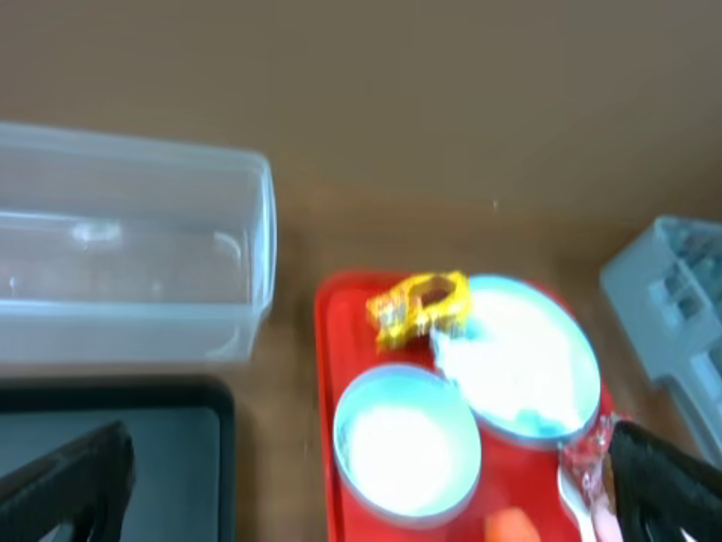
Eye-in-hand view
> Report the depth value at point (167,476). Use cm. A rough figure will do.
36
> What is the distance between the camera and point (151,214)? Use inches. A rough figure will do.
19
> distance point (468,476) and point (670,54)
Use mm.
508
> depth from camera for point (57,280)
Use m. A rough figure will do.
0.44
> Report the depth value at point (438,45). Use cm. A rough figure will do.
50
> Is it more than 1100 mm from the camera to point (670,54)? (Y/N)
N
